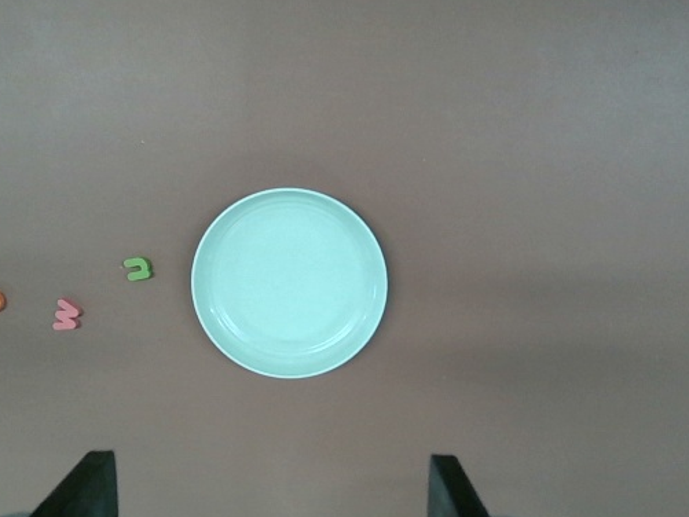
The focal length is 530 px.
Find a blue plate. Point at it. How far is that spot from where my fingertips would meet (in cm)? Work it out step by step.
Where the fingertips would meet: at (277, 466), depth ≈ 16.4 cm
Blue plate: at (289, 285), depth ≈ 55.8 cm
Forward = object depth − fingertip depth = 55.8 − 16.4 = 39.4 cm
Right of the fingertips ≈ -1.4 cm
Down from the fingertips ≈ -4.7 cm
Distance = √(forward² + right² + down²) = √(39.4² + (-1.4)² + (-4.7)²) = 39.7 cm
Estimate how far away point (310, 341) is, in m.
0.57
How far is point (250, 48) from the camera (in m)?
0.51
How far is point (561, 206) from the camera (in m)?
0.54
